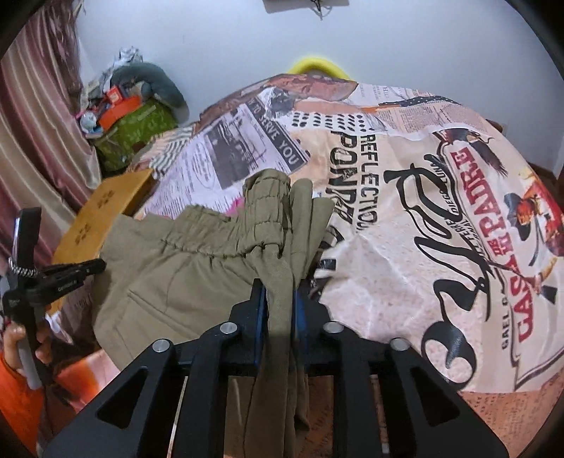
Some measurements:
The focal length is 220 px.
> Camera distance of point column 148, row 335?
Approximately 170 millimetres.
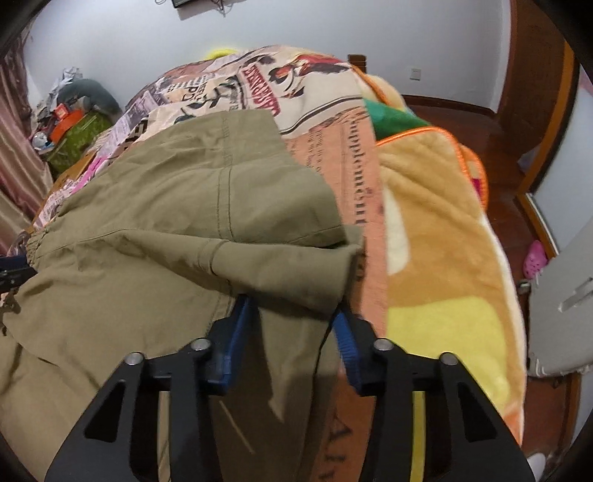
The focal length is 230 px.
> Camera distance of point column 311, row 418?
Approximately 91 millimetres.
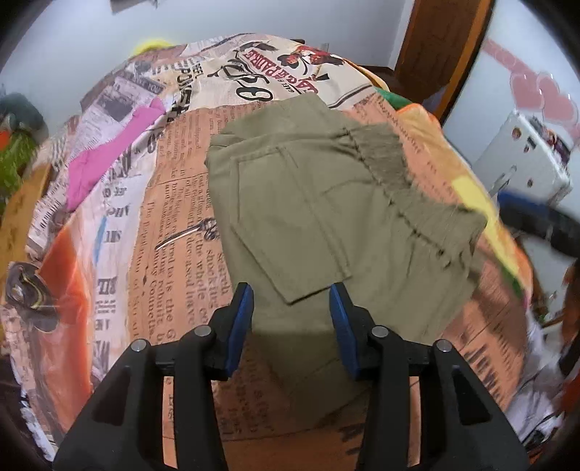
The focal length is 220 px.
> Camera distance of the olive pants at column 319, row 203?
Approximately 152 millimetres.
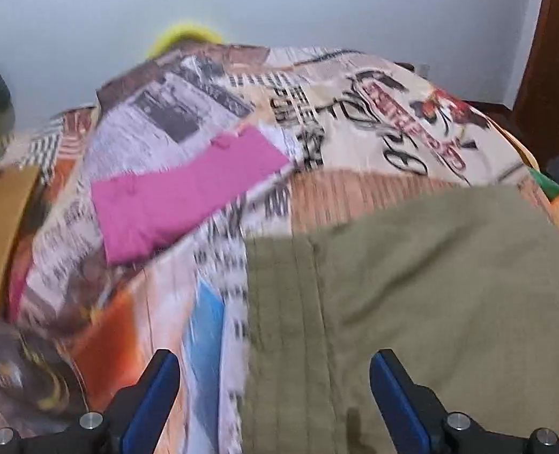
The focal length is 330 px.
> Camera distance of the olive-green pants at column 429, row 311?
Approximately 210 millimetres.
